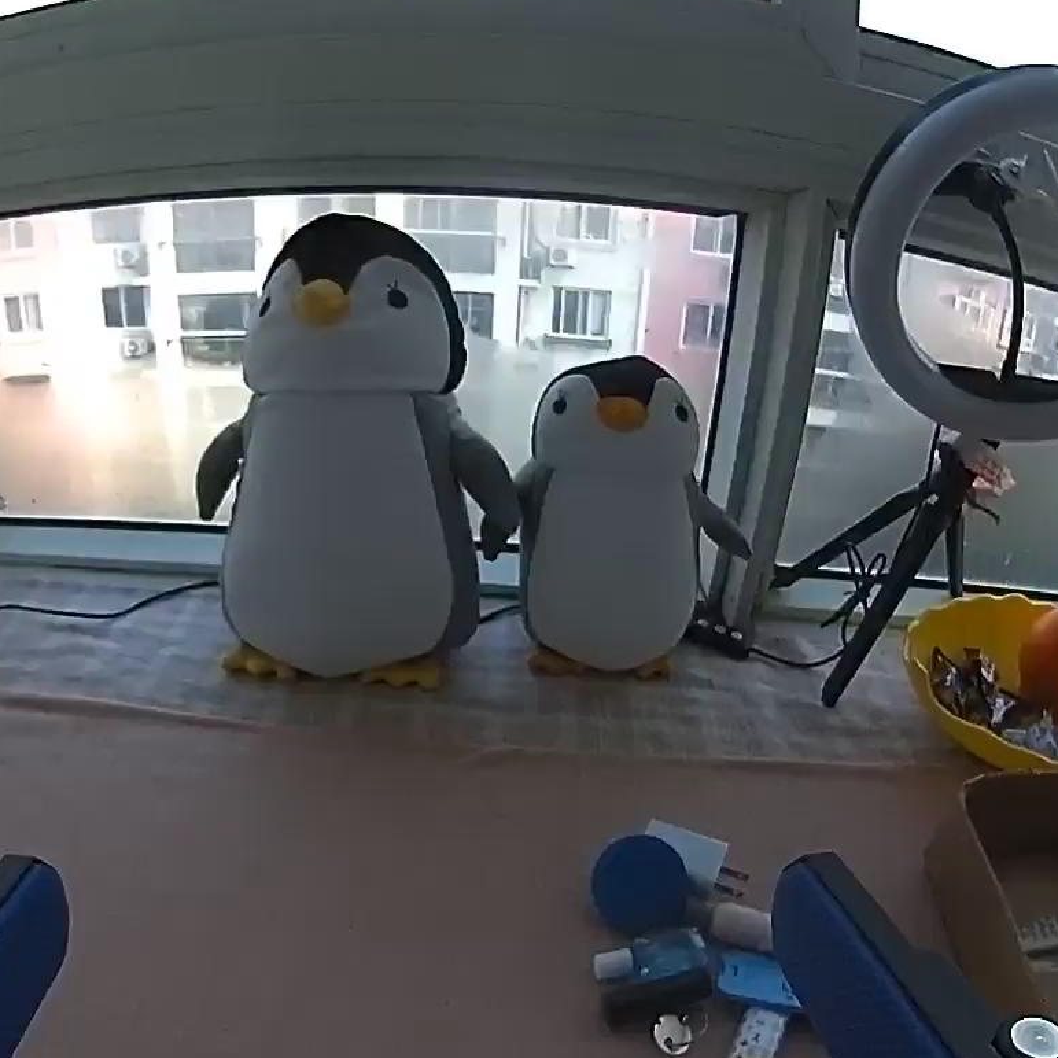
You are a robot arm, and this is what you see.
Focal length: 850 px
(1) Suppose the right side of the image were blacked out. Would the plush penguin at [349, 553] be hidden?
a) yes
b) no
Solution: b)
(2) If every pixel's x were replaced by width minus x, which side would the plush penguin land on, left or right?
a) left
b) right
Solution: b)
